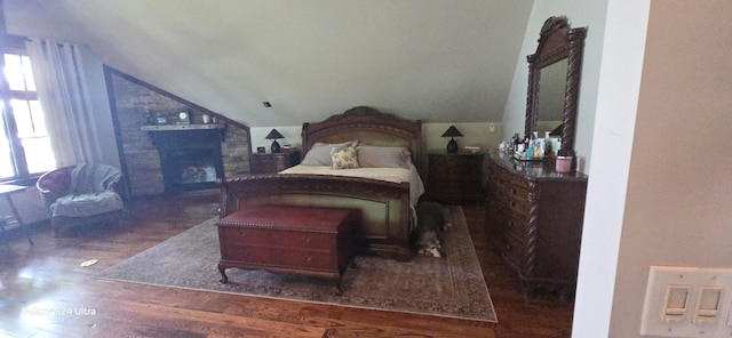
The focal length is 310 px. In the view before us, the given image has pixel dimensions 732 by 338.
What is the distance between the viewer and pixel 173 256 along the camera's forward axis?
3018 mm

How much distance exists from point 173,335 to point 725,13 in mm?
2594

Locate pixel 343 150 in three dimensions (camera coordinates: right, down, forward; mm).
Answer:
(-289, -245, 4051)

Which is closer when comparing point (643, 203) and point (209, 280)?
point (643, 203)

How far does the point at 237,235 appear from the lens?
240cm

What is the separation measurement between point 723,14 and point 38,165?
236 inches

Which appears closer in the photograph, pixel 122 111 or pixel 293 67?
pixel 293 67

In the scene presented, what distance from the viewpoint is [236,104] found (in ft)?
15.6

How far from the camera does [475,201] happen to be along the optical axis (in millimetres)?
4441

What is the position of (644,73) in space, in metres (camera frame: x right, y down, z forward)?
(0.41, -0.14, 0.46)

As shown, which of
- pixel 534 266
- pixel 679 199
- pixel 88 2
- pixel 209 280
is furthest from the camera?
pixel 88 2

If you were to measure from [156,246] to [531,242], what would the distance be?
3.55 m

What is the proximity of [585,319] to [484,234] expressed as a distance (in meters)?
2.87

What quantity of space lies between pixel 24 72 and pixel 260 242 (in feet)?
13.8

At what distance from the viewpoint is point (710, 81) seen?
1.48ft

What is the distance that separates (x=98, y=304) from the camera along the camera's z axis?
90.0 inches

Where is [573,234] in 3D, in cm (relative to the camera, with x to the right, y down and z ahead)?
(139, 44, 209)

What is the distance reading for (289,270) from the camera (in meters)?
2.36

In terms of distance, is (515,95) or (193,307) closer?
(193,307)

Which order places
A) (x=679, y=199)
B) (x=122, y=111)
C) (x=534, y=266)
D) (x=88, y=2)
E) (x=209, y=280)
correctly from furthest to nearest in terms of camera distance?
(x=122, y=111) > (x=88, y=2) > (x=209, y=280) > (x=534, y=266) > (x=679, y=199)

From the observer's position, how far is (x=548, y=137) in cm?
268

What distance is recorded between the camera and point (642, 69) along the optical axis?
0.46 m

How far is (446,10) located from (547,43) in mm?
926
